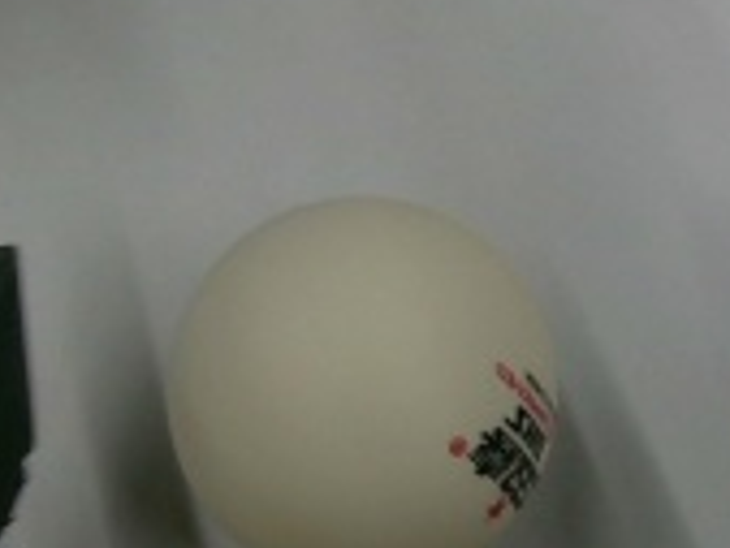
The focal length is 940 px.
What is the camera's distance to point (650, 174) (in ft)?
0.441

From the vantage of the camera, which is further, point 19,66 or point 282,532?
point 19,66

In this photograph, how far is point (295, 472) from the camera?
0.083 m

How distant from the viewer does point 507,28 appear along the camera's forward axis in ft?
0.468

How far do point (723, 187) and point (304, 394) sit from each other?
7.9 centimetres

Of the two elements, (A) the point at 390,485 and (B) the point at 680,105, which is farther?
(B) the point at 680,105

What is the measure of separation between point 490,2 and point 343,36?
2.4cm

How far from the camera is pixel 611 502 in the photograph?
0.116 m

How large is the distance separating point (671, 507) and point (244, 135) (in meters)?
0.074

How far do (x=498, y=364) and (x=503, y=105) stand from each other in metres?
0.062

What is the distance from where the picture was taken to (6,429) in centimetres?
8.2

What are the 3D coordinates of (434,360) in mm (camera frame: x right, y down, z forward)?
(6, 8, 83)

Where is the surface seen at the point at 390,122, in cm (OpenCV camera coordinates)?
(0.4, -2.2, 13.5)

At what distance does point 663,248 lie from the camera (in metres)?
0.130

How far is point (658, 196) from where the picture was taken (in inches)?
5.25

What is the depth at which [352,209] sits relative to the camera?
0.095 metres

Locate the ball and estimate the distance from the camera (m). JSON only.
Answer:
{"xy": [360, 390], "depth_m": 0.083}
